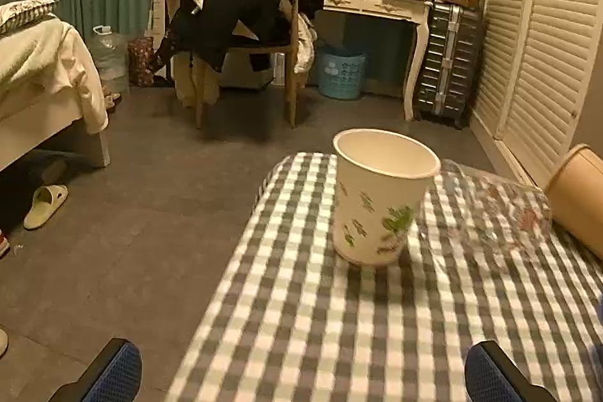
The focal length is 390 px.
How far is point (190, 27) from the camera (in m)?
1.387
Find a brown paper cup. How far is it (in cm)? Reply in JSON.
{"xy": [596, 203], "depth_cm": 28.2}
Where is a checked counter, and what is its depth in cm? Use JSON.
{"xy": [350, 401], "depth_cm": 18.8}
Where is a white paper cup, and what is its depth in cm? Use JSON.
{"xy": [382, 196], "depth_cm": 23.8}
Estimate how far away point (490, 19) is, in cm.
192.2
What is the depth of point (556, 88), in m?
1.169
